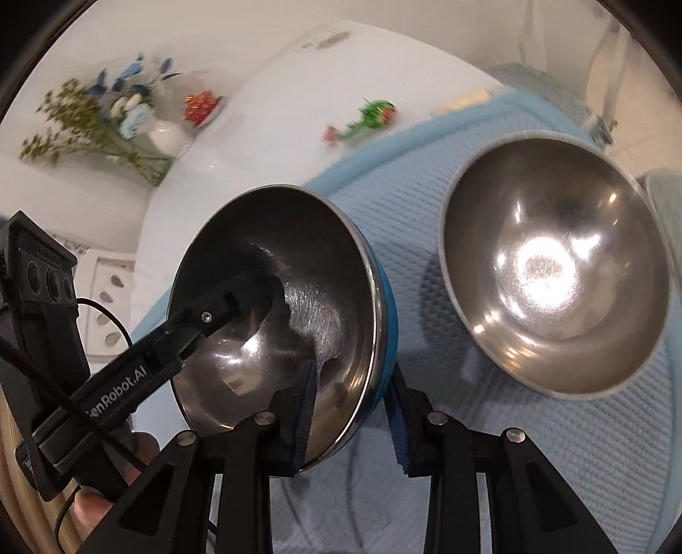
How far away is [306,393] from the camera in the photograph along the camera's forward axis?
90 mm

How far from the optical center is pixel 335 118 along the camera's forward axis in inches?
10.05

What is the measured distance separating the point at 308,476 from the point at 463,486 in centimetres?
16.0

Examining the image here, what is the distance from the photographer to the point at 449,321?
145 millimetres

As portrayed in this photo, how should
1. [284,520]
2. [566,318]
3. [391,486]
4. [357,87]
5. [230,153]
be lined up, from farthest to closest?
[230,153] → [357,87] → [284,520] → [391,486] → [566,318]

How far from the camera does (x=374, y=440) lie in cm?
15.0

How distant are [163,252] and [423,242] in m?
0.469

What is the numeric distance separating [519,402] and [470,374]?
0.035m

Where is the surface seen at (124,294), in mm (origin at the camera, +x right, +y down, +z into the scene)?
(-595, -17, 528)

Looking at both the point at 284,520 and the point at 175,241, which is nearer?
the point at 284,520

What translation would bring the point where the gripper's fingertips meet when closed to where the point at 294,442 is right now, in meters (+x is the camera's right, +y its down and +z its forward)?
(-0.015, 0.004, -0.062)

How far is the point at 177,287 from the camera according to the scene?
13.3 centimetres

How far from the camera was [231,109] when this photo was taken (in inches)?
17.90

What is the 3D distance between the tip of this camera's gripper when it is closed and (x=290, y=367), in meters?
0.035

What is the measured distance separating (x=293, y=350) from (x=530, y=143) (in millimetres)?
171

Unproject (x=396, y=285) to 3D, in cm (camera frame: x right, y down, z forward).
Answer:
(3.4, -1.0, 16.6)

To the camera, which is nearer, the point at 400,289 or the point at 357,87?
the point at 400,289

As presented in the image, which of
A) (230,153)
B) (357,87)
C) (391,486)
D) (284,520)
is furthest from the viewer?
(230,153)

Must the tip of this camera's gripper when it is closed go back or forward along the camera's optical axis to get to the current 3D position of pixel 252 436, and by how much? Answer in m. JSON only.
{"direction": "back", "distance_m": 0.066}

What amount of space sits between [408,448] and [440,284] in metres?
0.110

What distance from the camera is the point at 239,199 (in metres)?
0.116

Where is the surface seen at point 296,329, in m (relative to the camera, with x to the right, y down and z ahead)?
(-0.027, 0.016, 0.146)

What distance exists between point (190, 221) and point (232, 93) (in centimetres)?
46.3

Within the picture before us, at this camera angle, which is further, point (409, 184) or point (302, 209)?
point (409, 184)

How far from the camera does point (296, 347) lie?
0.478 feet

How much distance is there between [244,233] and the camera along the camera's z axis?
0.432ft

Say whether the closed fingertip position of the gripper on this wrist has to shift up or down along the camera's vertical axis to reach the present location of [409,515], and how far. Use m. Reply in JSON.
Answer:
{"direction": "down", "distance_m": 0.104}
